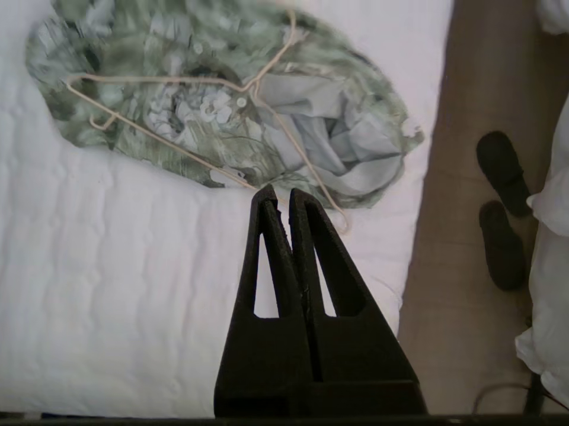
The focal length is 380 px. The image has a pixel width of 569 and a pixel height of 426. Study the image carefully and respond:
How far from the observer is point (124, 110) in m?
0.47

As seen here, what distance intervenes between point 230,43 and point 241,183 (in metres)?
0.19

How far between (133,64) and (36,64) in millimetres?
122

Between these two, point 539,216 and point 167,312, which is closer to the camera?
point 167,312

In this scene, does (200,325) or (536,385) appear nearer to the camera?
(200,325)

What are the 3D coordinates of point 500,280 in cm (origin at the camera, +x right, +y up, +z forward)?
(67.8, -21.4, 124.5)

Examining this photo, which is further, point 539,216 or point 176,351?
point 539,216

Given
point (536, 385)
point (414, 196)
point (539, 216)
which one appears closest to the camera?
point (414, 196)

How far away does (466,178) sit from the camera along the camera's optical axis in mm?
1222

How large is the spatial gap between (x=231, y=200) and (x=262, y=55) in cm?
19.6

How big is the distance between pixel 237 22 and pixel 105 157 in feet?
0.83

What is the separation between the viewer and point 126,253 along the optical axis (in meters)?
0.50

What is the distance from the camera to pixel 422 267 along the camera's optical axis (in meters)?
1.23

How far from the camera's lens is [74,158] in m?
0.49

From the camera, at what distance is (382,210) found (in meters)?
0.56

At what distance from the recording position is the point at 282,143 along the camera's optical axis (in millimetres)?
490

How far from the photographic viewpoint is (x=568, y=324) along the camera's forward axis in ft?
2.73

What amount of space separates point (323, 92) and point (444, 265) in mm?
950

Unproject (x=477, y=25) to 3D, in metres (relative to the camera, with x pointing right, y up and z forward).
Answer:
(0.582, 0.571, 1.192)

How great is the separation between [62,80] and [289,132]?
0.974 ft

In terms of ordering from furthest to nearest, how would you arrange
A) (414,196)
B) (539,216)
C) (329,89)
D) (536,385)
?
(536,385), (539,216), (414,196), (329,89)

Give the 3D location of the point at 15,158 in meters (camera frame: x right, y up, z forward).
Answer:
(-0.358, 0.073, 0.479)

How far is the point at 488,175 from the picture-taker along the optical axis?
1.22 metres
